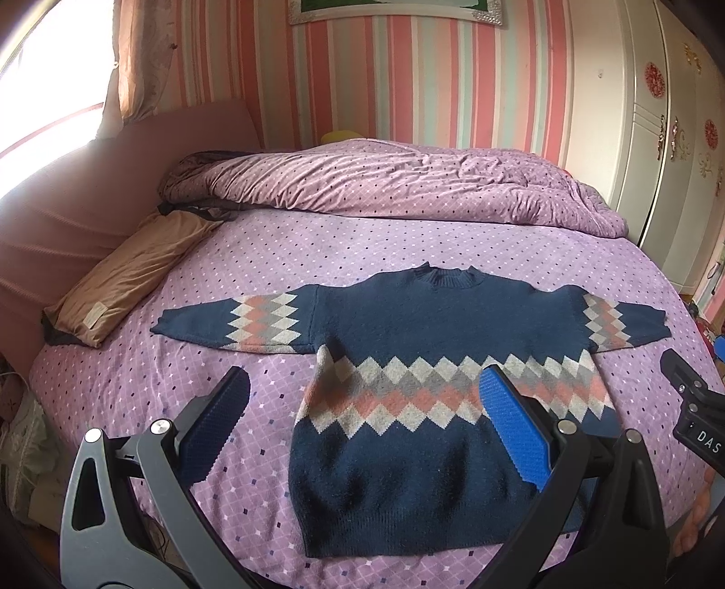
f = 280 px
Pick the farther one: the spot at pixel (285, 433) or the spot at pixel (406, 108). the spot at pixel (406, 108)
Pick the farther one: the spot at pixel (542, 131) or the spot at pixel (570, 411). the spot at pixel (542, 131)
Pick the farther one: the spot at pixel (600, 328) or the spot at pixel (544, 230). the spot at pixel (544, 230)
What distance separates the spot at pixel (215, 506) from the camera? around 0.27 m
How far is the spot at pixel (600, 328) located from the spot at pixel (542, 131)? around 1.57 m
